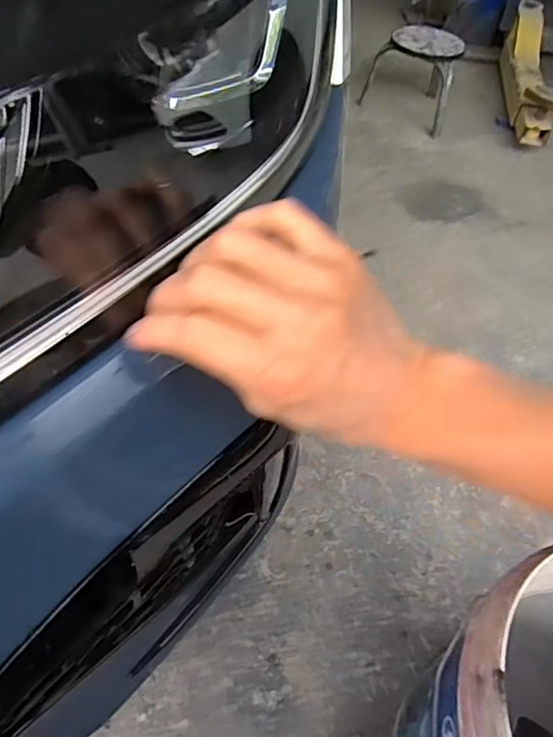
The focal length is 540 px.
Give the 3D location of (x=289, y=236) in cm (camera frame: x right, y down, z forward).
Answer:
(0.6, -5.8, 23.7)

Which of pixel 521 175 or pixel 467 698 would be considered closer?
pixel 467 698

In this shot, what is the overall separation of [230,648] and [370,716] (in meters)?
0.196

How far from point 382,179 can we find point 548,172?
481mm

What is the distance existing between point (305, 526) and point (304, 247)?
676mm

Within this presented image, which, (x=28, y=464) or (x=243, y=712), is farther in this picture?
(x=243, y=712)

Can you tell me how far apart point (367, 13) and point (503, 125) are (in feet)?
3.336

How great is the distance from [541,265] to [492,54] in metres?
1.202

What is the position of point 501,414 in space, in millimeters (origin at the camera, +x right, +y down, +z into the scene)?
(103, 21, 251)

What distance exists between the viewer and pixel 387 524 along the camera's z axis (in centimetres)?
85.7

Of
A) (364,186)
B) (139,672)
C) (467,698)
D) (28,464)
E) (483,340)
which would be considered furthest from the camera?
(364,186)

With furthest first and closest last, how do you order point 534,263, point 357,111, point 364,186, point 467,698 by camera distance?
point 357,111, point 364,186, point 534,263, point 467,698

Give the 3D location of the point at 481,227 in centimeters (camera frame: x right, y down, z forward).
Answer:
(49.9, -34.5, 132.8)

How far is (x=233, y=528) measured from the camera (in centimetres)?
51.5

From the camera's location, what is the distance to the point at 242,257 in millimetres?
222

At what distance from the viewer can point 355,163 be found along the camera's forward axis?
4.875ft

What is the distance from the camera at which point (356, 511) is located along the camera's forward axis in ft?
2.847

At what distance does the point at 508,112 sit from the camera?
1.684 metres

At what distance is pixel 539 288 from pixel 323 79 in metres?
0.996

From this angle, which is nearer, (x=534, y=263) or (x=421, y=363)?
(x=421, y=363)

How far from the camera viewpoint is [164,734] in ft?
2.170

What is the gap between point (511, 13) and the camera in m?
1.845

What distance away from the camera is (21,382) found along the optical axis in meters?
0.230
